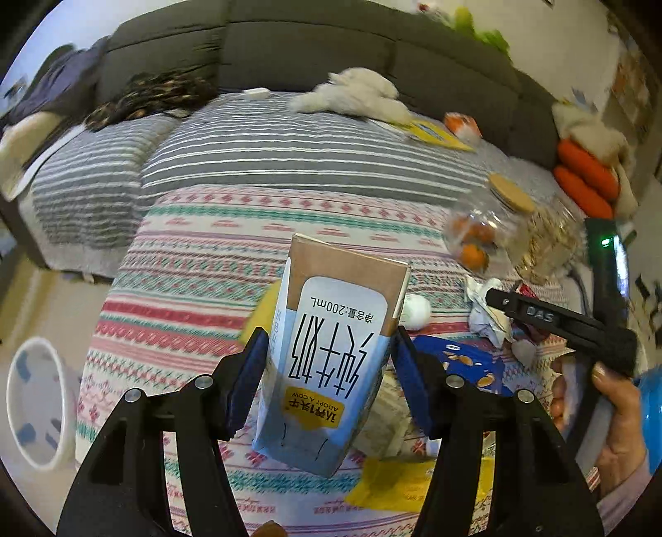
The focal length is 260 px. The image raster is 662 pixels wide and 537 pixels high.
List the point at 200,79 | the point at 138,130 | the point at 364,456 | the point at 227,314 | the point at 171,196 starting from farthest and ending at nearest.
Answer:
the point at 200,79 → the point at 138,130 → the point at 171,196 → the point at 227,314 → the point at 364,456

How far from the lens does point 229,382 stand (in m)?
0.074

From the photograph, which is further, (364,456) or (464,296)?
(464,296)

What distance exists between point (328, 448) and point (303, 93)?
846 mm

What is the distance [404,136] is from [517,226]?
0.907ft

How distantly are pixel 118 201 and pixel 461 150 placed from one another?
0.749 metres

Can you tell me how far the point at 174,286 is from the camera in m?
0.242

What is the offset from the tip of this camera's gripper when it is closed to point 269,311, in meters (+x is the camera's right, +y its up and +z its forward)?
(-0.041, 0.007, 0.036)

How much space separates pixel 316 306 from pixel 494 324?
236mm

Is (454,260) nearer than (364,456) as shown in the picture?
No

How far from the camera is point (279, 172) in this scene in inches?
14.72

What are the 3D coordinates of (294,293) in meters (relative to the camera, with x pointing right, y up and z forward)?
(-0.015, -0.010, 0.105)

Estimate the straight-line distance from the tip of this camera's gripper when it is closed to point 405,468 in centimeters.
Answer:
12.5

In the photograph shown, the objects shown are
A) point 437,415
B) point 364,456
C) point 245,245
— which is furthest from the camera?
point 245,245

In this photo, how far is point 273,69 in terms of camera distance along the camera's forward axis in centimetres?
60.3

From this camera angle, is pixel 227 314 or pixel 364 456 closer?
pixel 364 456

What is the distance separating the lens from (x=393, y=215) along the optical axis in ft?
1.216

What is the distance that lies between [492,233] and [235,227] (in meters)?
0.342

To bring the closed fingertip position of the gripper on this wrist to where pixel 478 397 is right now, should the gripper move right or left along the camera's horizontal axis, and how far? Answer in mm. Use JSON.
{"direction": "right", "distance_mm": 48}

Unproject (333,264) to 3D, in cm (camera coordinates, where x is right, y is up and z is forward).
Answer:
(0.1, 0.2, 10.2)

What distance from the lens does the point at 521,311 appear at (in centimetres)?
16.3

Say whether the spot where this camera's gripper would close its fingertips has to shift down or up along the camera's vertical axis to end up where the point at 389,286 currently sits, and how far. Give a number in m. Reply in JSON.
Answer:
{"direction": "up", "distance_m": 0.028}

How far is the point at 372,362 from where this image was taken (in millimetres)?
101

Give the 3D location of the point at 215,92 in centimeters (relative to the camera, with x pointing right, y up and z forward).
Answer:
(-35.5, 54.4, 58.2)

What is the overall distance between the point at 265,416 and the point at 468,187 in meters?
0.495

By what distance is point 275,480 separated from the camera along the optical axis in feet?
0.484

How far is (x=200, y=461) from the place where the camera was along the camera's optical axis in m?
0.042
